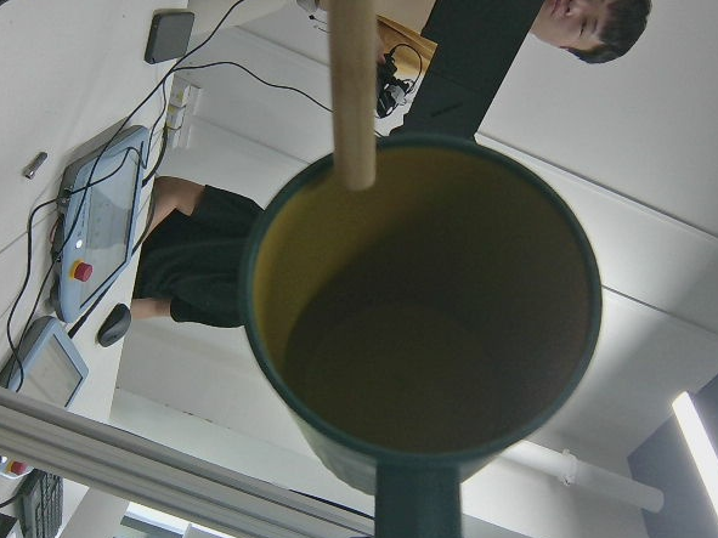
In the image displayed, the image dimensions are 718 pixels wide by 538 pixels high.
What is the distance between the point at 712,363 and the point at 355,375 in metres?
3.148

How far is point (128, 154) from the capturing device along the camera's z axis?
2.999ft

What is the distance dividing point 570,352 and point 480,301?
4.6cm

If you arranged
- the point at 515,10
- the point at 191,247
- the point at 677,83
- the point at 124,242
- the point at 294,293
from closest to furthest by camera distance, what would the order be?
the point at 294,293 → the point at 515,10 → the point at 124,242 → the point at 191,247 → the point at 677,83

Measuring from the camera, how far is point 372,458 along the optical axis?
0.102 metres

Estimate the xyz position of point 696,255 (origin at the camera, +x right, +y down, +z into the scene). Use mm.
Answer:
(1497, -59, 2482)

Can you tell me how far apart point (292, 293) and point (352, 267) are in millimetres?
23

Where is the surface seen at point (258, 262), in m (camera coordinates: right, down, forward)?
(-0.022, -0.001, 0.123)

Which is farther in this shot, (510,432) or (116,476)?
(116,476)

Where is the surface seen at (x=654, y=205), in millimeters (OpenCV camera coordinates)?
(1261, -270, 2395)

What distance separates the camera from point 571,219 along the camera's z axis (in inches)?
4.79

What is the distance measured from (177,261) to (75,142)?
903 millimetres

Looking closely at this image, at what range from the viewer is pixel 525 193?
13.1 centimetres

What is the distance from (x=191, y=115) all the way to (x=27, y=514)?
5.673ft

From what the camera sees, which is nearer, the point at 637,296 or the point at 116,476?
the point at 116,476

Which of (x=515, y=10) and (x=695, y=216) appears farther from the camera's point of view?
(x=695, y=216)

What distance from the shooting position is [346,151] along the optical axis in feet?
0.411

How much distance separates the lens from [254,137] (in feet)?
8.049

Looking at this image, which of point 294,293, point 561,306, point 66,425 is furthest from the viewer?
point 66,425

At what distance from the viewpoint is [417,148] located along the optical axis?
5.31 inches

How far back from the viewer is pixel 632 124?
2.230 m

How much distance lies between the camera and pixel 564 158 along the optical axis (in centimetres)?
233.7

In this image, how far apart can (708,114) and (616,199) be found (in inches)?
18.16
